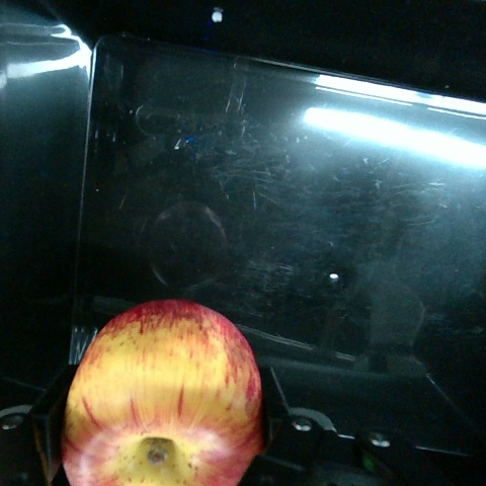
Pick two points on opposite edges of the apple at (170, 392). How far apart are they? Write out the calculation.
True span ≈ 6.1 cm
Edges: (69, 392), (260, 392)
Span in the image = 260 - 69 = 191 px
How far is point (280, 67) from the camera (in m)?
0.195
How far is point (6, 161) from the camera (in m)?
0.135
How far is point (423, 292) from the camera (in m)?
0.230
